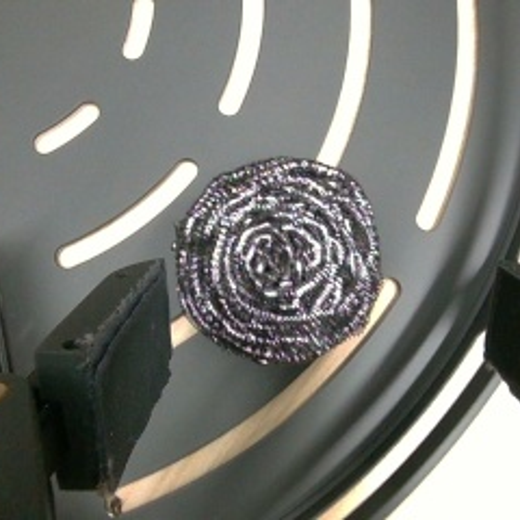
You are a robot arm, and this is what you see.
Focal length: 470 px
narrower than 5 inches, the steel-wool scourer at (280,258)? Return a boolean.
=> True
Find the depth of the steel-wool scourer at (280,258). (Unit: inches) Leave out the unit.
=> 4.7
